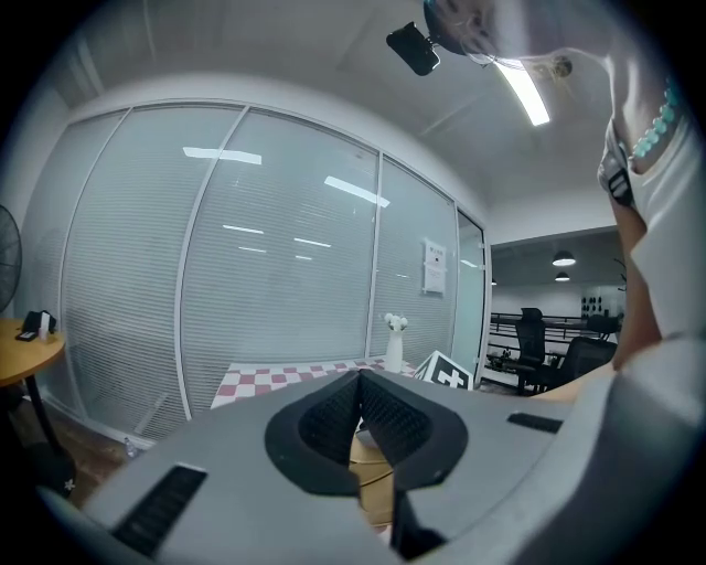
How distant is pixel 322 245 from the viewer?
37.25 inches

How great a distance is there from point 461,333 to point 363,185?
181.6 centimetres

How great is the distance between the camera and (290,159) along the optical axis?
854mm

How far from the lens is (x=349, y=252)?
1.02 metres

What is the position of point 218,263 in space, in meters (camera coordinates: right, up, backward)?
(-0.678, 0.107, -0.687)

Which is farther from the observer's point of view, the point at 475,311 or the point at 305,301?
the point at 475,311

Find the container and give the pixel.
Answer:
(370, 473)

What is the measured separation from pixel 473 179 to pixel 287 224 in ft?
9.16

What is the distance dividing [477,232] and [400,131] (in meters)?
1.62

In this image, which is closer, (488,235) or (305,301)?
(305,301)

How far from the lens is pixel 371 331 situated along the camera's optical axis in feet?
3.53

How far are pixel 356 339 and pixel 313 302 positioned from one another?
364 mm

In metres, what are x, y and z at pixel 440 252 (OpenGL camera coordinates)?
(0.802, 0.308, -1.461)

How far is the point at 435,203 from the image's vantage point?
1.47 m

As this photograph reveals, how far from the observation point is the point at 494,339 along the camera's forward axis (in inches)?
101.36

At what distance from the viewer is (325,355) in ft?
3.05

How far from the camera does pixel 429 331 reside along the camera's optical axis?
136.7 centimetres
